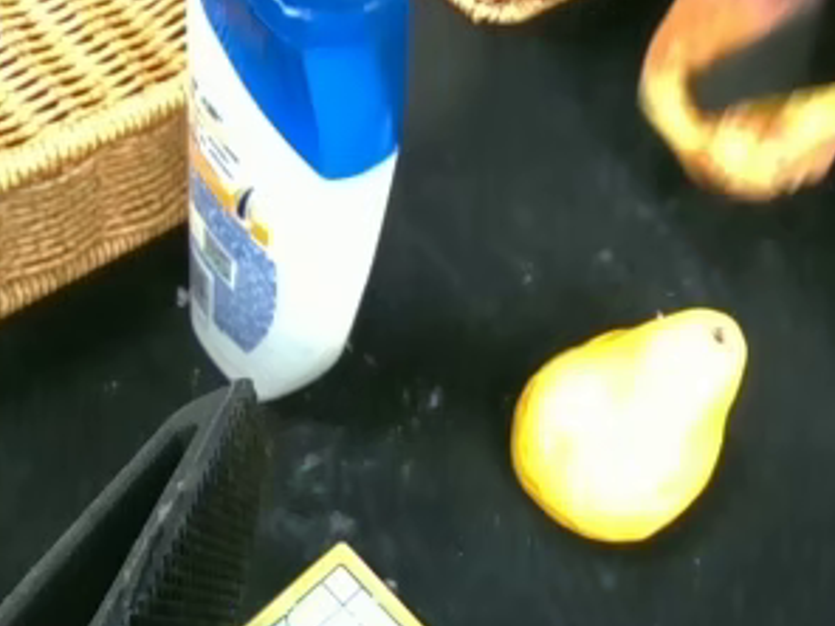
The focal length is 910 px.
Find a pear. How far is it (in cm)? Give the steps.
Position in the image: (622, 413)
Opposite edges: (586, 534), (650, 323)
Apparent size = √((650 − 586)² + (534 − 323)²) = 220 px
True size ≈ 7.1 cm
Distance = focal length × true size ÷ apparent size = 910 × 7.1 ÷ 220 = 29.4 cm
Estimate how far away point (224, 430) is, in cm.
10.0
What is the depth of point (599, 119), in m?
0.395
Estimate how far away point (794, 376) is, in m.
0.376
